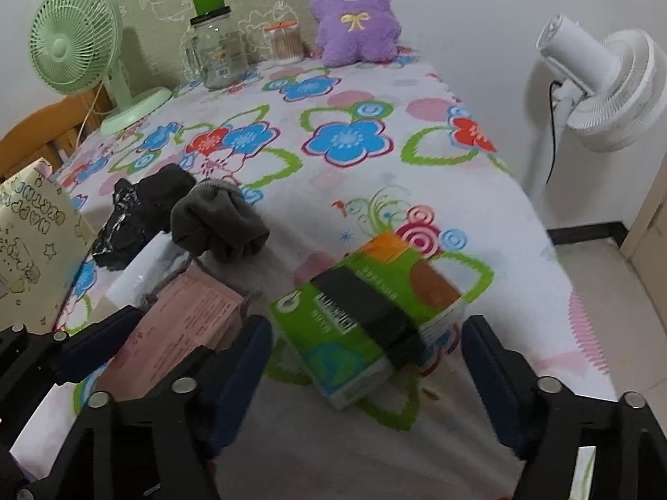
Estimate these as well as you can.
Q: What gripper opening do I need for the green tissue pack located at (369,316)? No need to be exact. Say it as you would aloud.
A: Sixty-nine millimetres.
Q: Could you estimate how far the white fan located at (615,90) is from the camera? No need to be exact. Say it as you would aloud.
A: Three hundred ninety-three millimetres.
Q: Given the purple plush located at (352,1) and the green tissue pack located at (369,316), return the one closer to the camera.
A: The green tissue pack.
